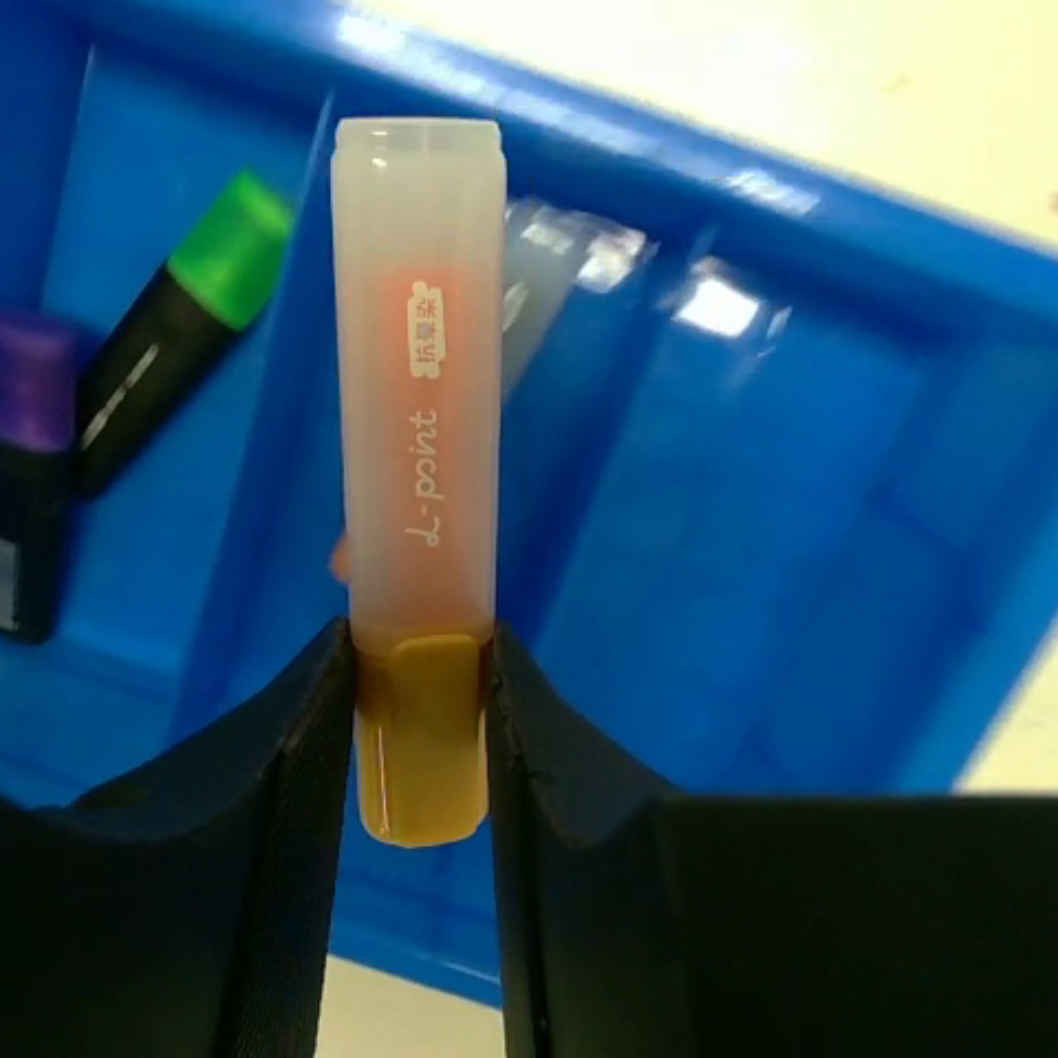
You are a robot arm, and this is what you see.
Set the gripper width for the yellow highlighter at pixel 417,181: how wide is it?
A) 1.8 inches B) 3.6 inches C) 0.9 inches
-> C) 0.9 inches
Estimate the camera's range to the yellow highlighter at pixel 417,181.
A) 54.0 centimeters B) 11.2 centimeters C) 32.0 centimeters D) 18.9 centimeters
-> B) 11.2 centimeters
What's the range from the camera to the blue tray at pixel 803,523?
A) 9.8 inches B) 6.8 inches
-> A) 9.8 inches
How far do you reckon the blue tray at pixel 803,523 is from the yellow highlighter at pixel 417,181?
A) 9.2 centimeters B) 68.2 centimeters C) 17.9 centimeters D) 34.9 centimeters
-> C) 17.9 centimeters
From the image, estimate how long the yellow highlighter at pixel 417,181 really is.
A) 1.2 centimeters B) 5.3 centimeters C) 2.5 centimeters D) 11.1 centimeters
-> D) 11.1 centimeters
